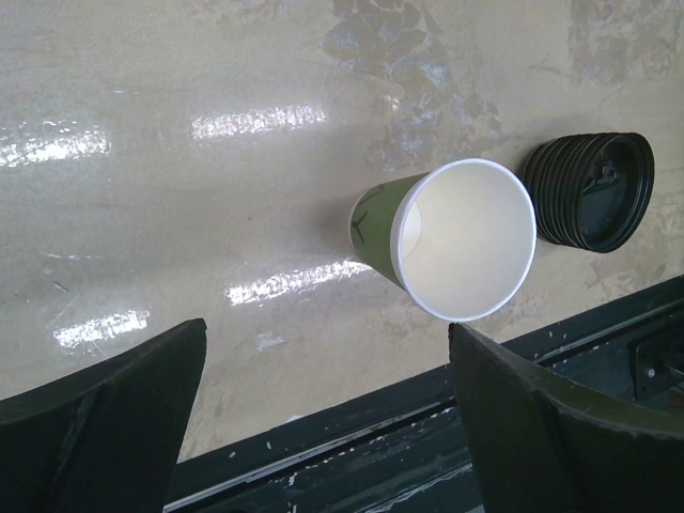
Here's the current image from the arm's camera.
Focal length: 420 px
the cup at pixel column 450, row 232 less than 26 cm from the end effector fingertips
yes
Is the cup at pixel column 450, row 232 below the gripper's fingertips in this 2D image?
no
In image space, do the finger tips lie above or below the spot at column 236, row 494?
above
